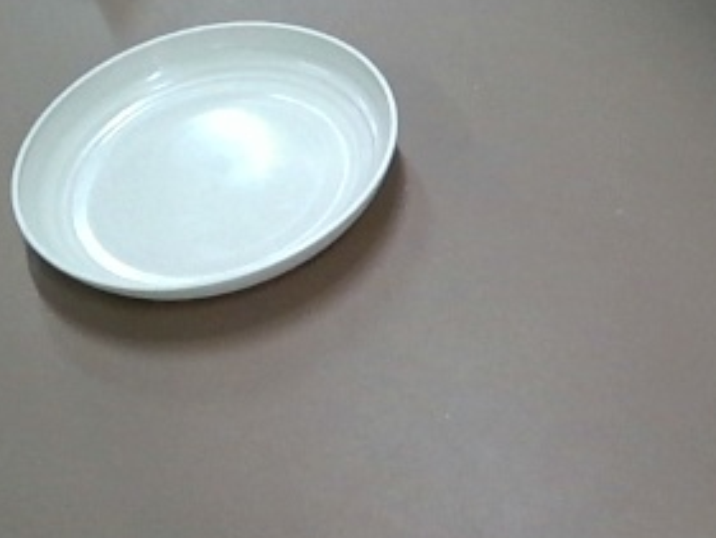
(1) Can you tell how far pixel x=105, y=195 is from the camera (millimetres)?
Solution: I'd say 537 mm.
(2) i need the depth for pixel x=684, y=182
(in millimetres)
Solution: The depth is 487 mm.
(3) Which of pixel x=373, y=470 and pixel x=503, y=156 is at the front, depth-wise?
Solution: pixel x=373, y=470
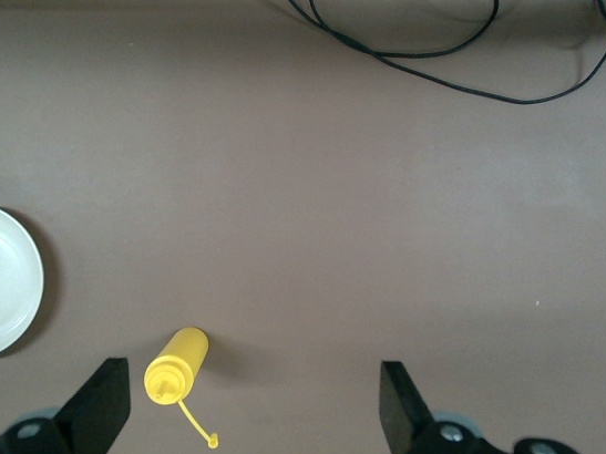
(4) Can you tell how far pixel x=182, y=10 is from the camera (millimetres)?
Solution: I'd say 558 mm.
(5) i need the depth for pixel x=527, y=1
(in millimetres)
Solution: The depth is 587 mm.
